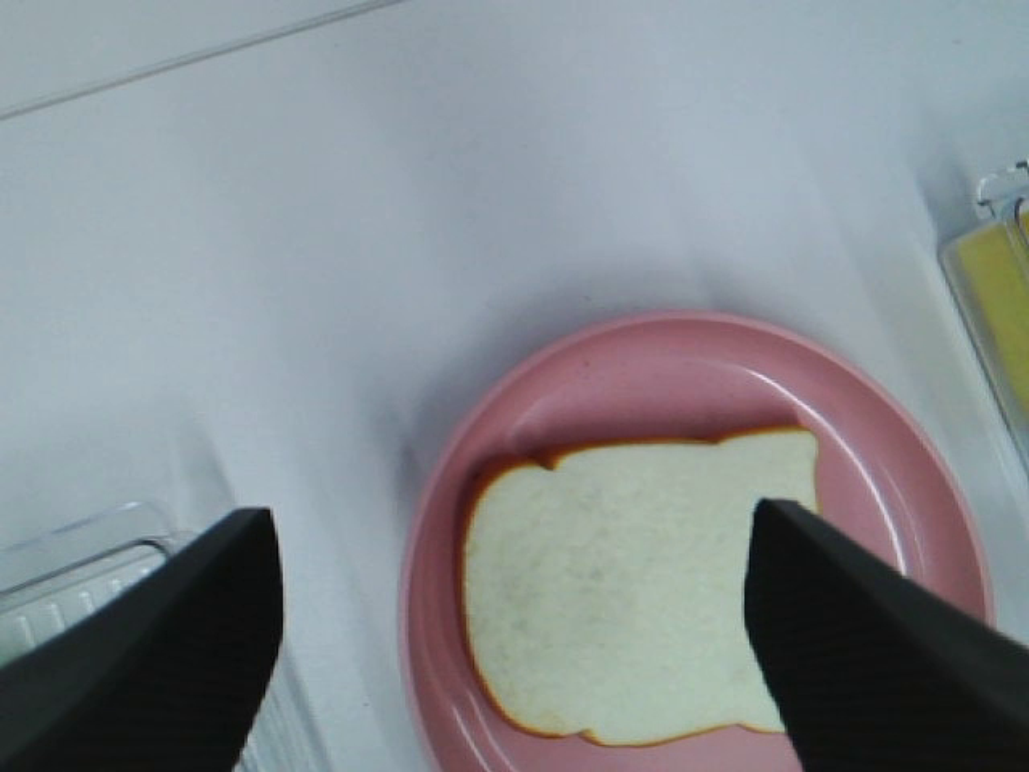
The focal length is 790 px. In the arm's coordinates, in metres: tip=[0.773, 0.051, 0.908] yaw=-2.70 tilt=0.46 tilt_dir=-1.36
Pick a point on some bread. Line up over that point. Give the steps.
Bread: pixel (635, 597)
Spot straight below the gripper: (451, 479)
Offset right in the picture ≈ 0.064 m
Offset up in the picture ≈ -0.039 m
Picture right, in the arm's axes = (cos(yaw), sin(yaw)) = (cos(-2.70), sin(-2.70)) = (-0.904, -0.427)
Picture up, in the arm's axes = (-sin(yaw), cos(yaw)) = (0.427, -0.904)
Move = offset right * picture right + offset up * picture up = 0.064 * (-0.904, -0.427) + (-0.039) * (0.427, -0.904) = (-0.075, 0.008) m
New position = tip + move = (0.773, 0.051) + (-0.075, 0.008) = (0.698, 0.059) m
Distance to move = sqrt((-0.075)^2 + 0.008^2) = 0.075 m
Lined up before the move (within 0.02 m)? 0.075 >= 0.02, so no
